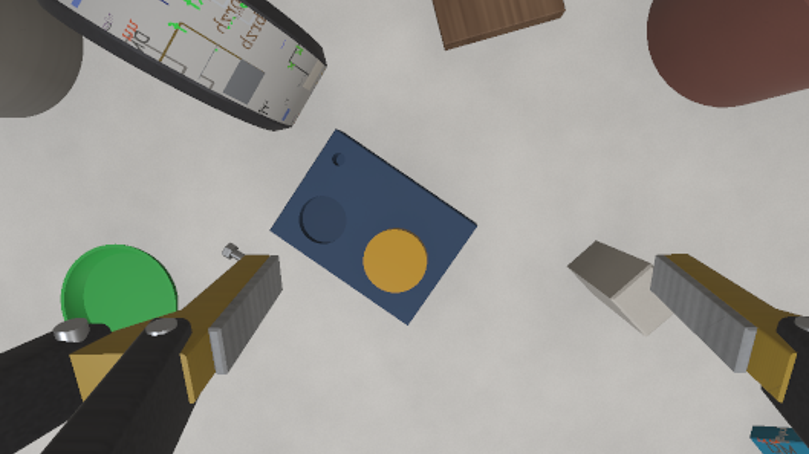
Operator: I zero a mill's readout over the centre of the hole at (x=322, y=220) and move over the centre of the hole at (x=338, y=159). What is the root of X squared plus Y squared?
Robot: Approximately 2.6 cm.
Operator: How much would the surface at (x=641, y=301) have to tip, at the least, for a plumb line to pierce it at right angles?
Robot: Approximately 0 degrees.
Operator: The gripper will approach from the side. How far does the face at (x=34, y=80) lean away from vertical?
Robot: Approximately 4 degrees.
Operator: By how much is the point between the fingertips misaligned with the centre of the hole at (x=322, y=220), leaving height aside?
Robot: Approximately 5.8 cm.
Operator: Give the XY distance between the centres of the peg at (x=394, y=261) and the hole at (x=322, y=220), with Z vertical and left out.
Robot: Approximately 3.5 cm.
